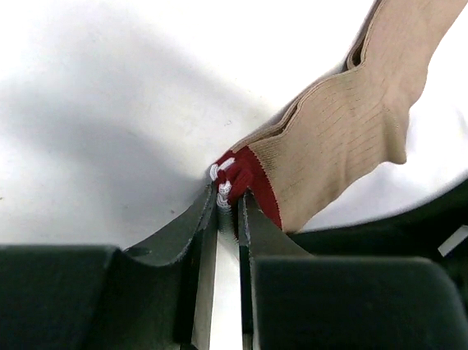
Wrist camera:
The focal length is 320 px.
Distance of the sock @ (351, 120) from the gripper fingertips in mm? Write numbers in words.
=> ninety-seven millimetres
